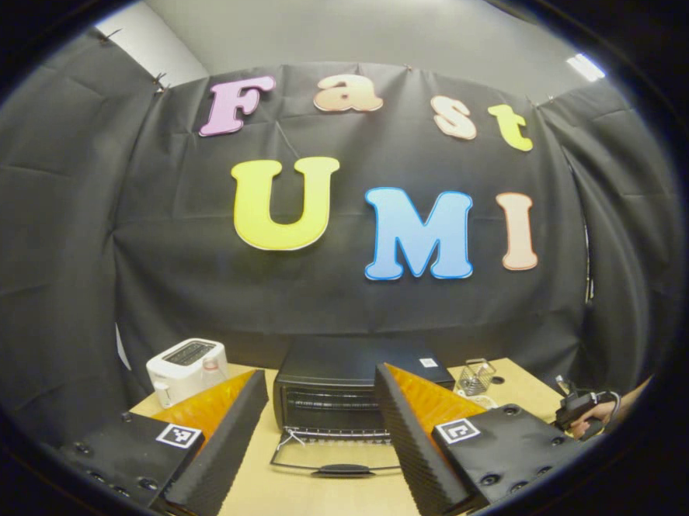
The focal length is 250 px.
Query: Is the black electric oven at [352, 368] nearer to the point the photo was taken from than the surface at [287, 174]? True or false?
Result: True
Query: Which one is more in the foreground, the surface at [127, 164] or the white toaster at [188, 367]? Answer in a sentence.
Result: Depth-wise, of the surface at [127, 164] and the white toaster at [188, 367], the nearer is the white toaster at [188, 367].
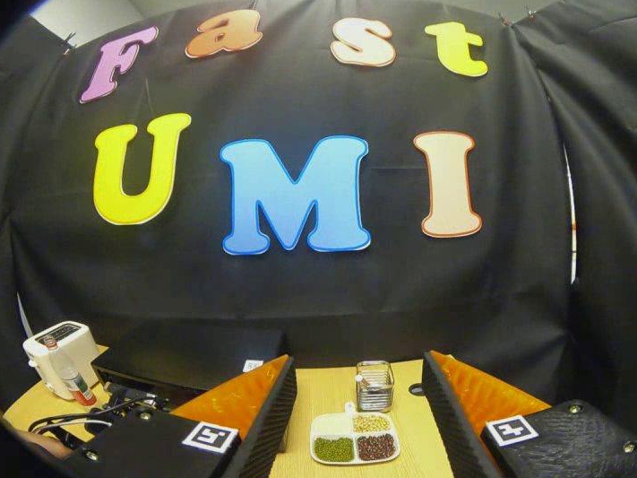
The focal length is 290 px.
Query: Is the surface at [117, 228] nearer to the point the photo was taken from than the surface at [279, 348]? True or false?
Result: False
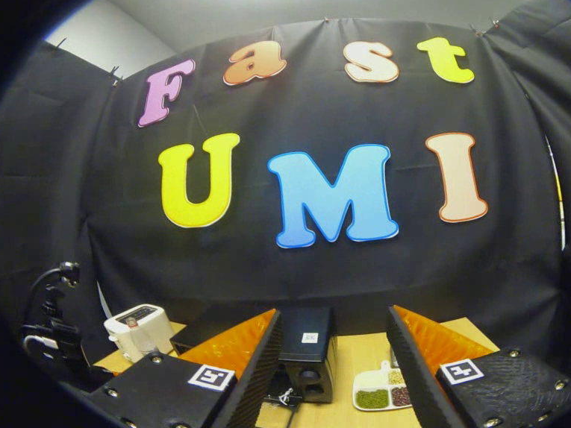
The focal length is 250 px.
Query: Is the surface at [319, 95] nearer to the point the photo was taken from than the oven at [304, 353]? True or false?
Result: False
